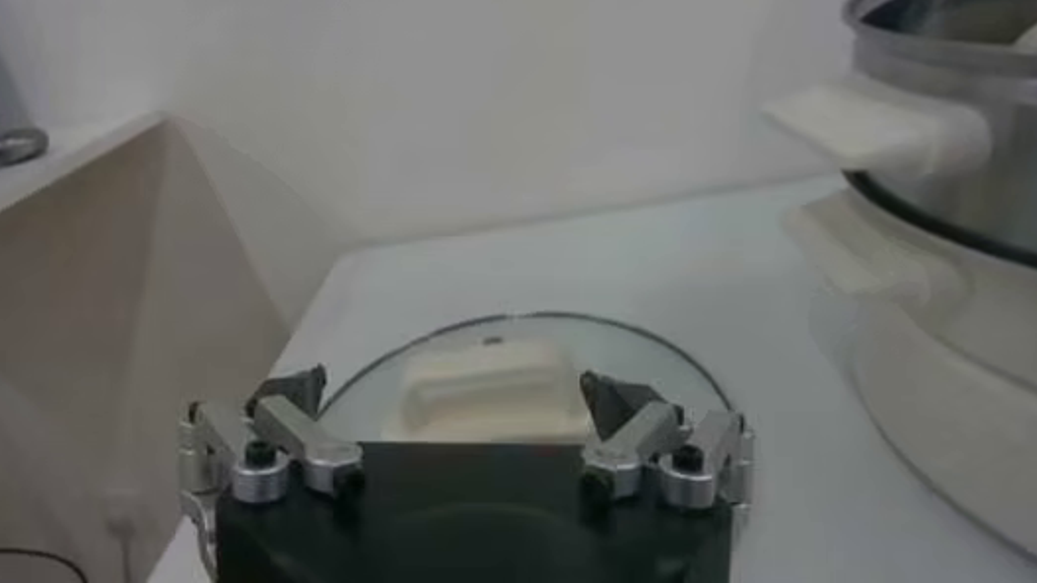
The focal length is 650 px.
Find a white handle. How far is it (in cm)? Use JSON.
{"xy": [882, 129], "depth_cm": 23.3}
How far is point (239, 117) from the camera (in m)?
0.715
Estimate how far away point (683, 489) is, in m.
0.144
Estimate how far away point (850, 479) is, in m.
0.326
